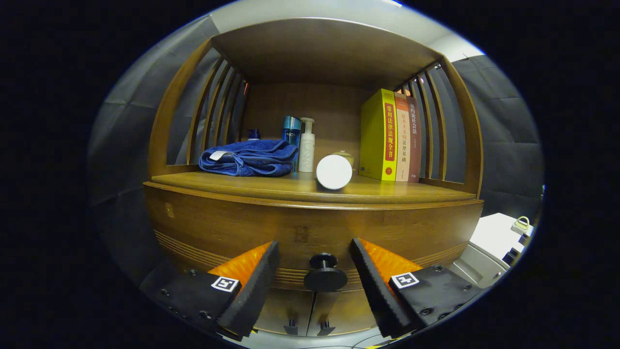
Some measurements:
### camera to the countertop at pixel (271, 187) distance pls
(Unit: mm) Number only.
175

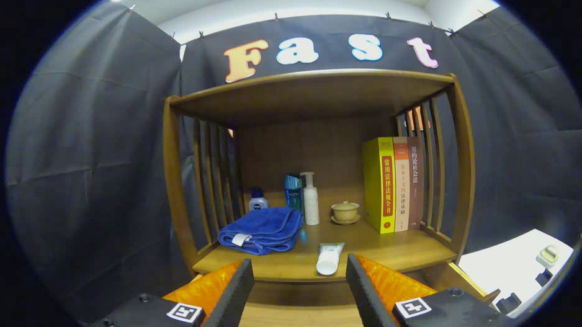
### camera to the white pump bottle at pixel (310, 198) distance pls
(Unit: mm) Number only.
643

